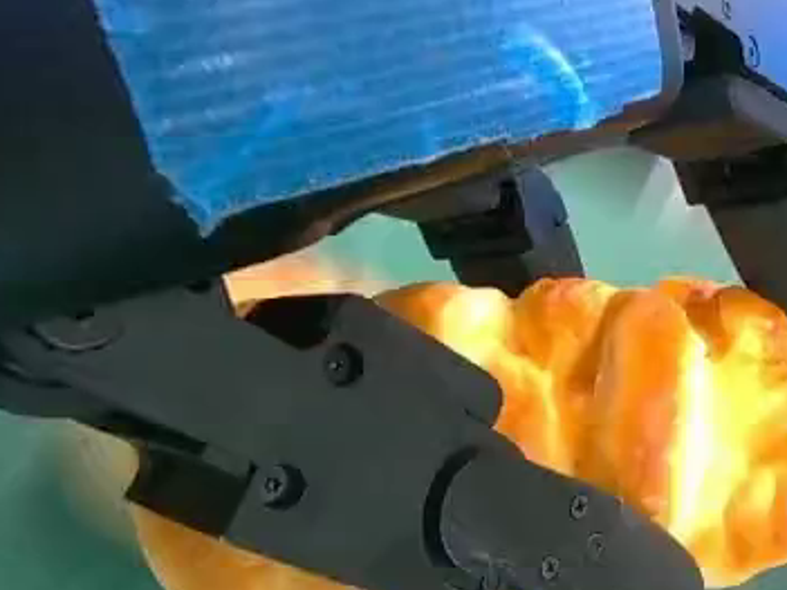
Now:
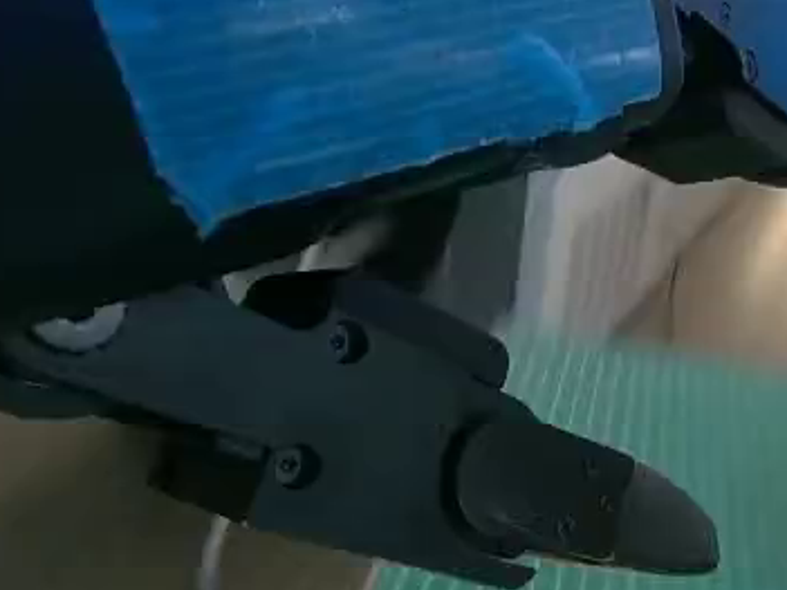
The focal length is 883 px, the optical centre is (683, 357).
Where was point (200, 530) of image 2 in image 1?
hidden
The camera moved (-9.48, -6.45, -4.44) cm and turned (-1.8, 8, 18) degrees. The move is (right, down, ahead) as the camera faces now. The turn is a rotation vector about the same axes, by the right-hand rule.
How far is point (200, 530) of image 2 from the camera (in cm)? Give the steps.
Match in image 1: hidden, so can't triangulate
Depth ≈ 32.7 cm
